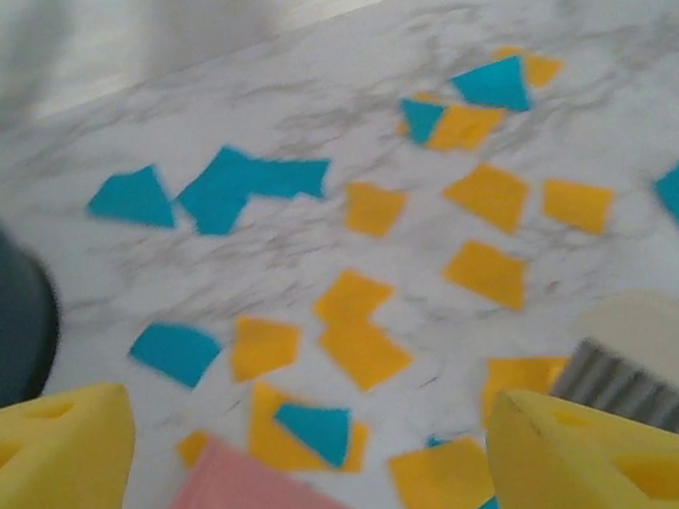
The spot at (28, 69) — depth?
Depth: 47.5 centimeters.
Is the spot at (225, 411) nearer to the point the photo was taken from than the spot at (115, 260)? (yes/no)
Yes.
Camera-to-spot at (77, 379) range?
Somewhere near 36.2 centimeters.
Let me know the depth of the spot at (316, 317).
Looks like 39.2 centimeters.
The spot at (244, 225) is how far from the spot at (28, 69)?
About 25.3 centimeters apart.
Who's closer to the camera, the spot at (244, 225) or the spot at (93, 93)?
Should be the spot at (244, 225).
Estimate the distance that separates the spot at (225, 411) and the spot at (316, 317).
The distance is about 9.0 centimeters.
Give the 3D distance separating the spot at (93, 93) and the spot at (115, 260).
That's roughly 21.0 centimeters.
